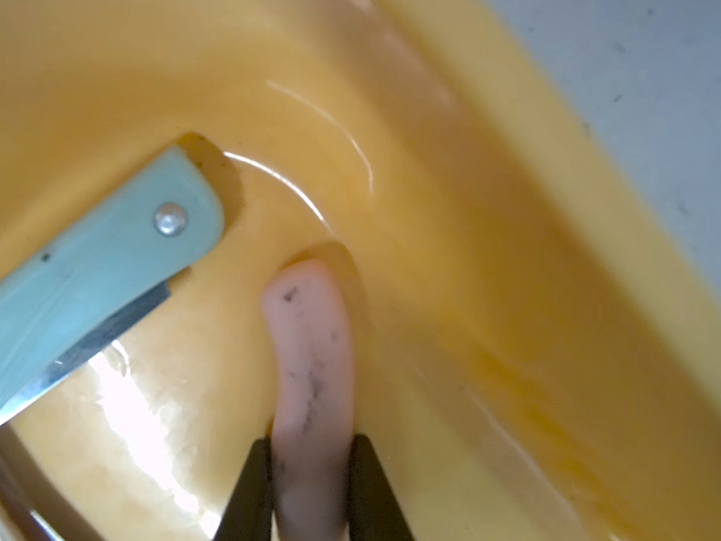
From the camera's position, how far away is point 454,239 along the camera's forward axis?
10.0 centimetres

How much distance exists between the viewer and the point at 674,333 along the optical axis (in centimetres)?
11.2

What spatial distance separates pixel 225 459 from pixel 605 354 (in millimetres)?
97

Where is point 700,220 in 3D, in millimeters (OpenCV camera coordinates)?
(80, -12, 108)

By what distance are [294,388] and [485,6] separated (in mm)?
92

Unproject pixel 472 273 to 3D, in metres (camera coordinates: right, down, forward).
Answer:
(0.026, 0.000, 0.102)

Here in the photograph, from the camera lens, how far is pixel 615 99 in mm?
100

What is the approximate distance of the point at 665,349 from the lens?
0.113 metres

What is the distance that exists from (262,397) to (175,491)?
3.1 cm

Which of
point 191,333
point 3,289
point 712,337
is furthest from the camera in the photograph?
point 712,337

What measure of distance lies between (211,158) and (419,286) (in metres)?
0.056

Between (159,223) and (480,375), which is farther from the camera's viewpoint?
(480,375)

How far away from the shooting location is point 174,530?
0.098m

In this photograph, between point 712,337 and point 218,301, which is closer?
point 218,301

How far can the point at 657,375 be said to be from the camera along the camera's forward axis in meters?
0.114

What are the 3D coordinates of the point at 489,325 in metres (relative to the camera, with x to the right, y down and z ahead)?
(0.030, 0.012, 0.104)

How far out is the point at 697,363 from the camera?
11.5 centimetres

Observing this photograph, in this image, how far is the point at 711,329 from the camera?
0.114 metres

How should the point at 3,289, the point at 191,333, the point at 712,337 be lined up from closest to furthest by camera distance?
the point at 3,289
the point at 191,333
the point at 712,337

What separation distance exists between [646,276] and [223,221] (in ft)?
0.336

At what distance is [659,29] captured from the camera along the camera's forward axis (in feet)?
0.325

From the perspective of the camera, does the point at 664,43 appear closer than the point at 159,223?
No
